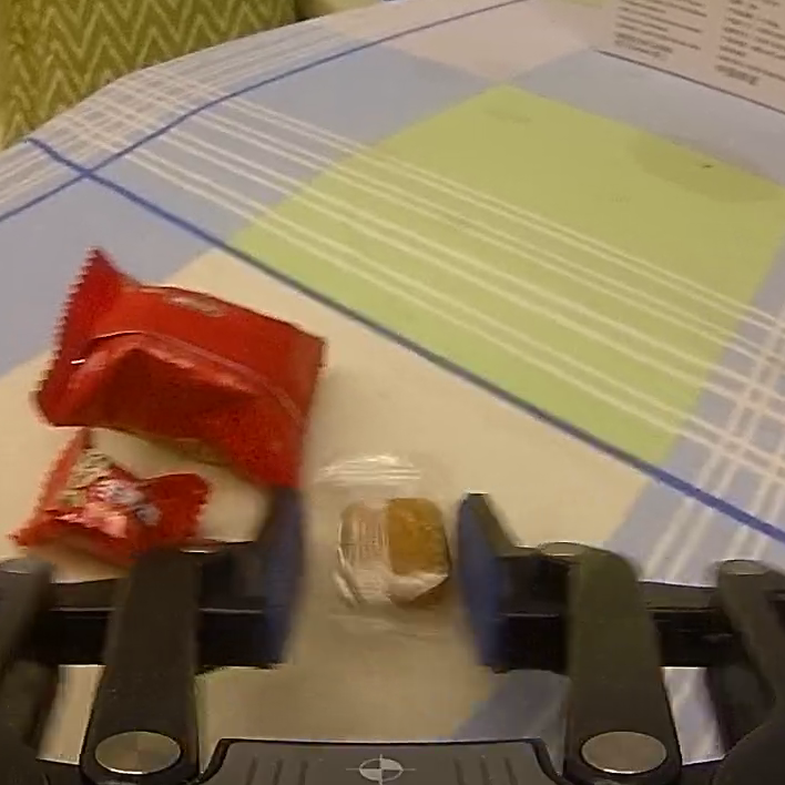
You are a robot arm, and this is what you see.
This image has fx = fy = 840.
> Width of the small red packet at column 205, row 376 please. Measure in meters. Just the number.
0.033
> Need to know how long the small red packet at column 205, row 376 is before moving on. Measure in meters. Just the number.
0.057
> Estimate the distance between the camera and the small red packet at column 205, row 376. Measure in meters. Just the number.
0.171
